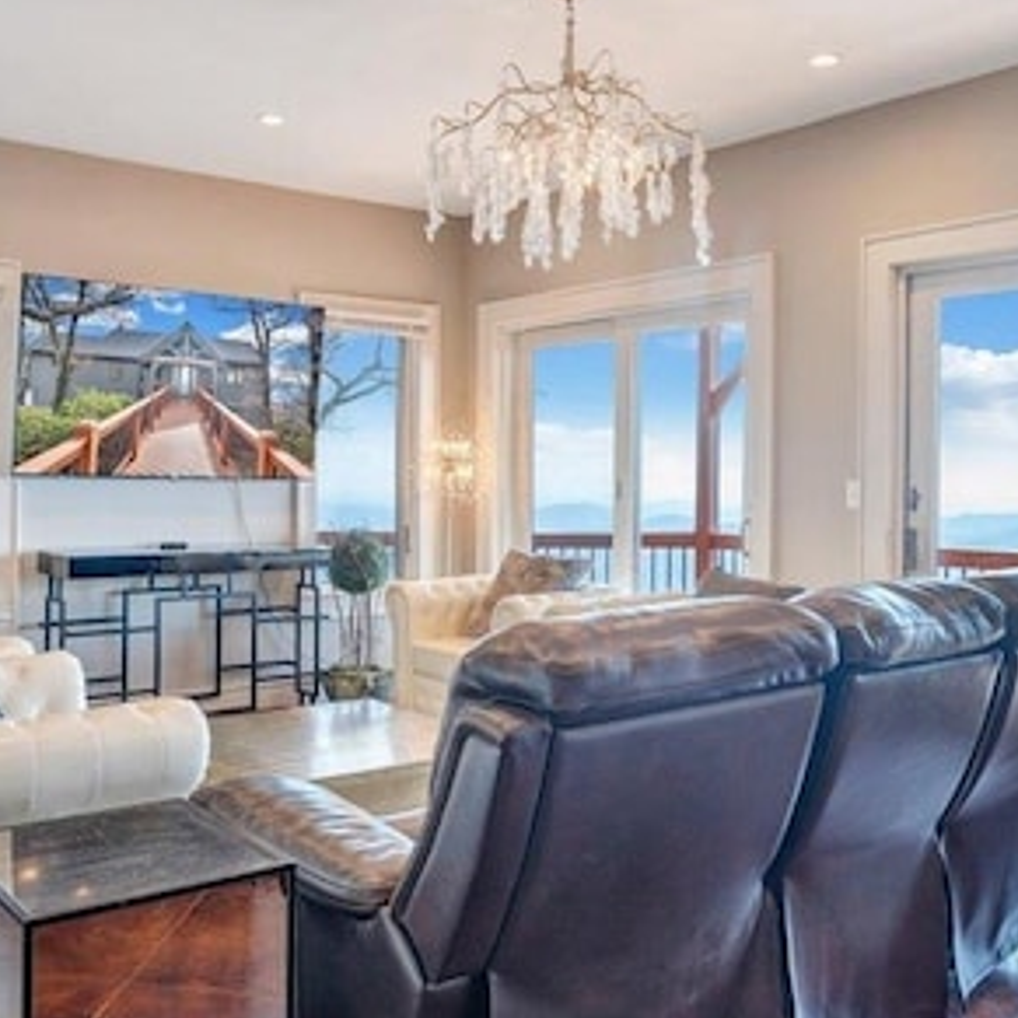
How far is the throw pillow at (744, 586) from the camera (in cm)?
394.7
